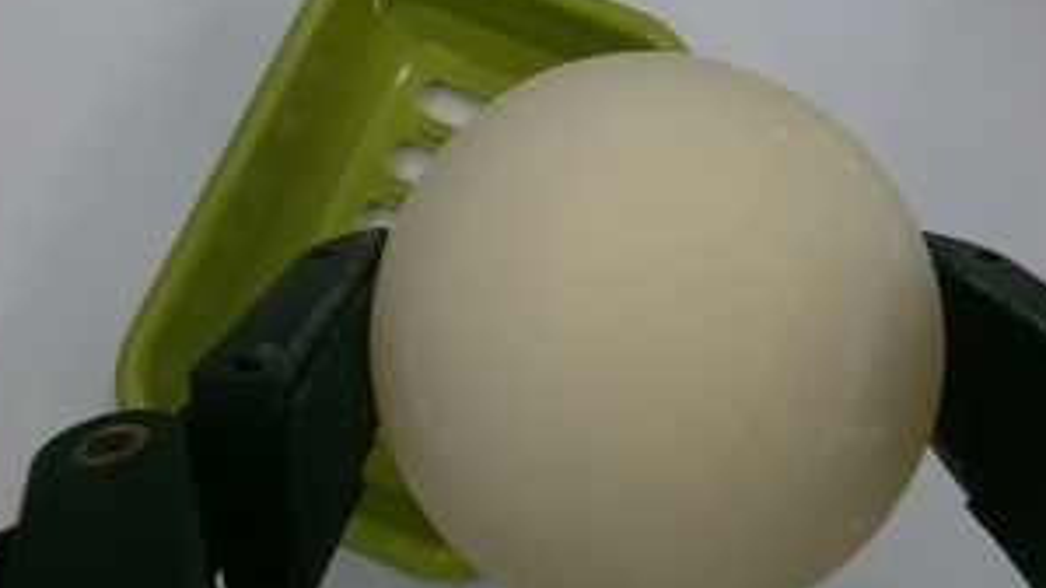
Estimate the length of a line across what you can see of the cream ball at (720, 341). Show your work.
True size ≈ 6.2 cm
Edges: (372, 341), (942, 341)
Size in pixels = 942 − 372 = 570 px
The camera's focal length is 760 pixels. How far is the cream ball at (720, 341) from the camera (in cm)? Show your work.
Depth = focal length × true size / size in pixels = 760 × 6.2 / 570 = 8.3 cm
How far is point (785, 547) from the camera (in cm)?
7.6
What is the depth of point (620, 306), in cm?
7.6
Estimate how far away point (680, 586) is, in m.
0.075
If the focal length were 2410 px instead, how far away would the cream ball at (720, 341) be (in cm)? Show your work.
Depth = focal length × true size / size in pixels = 2410 × 6.2 / 570 = 26.2 cm
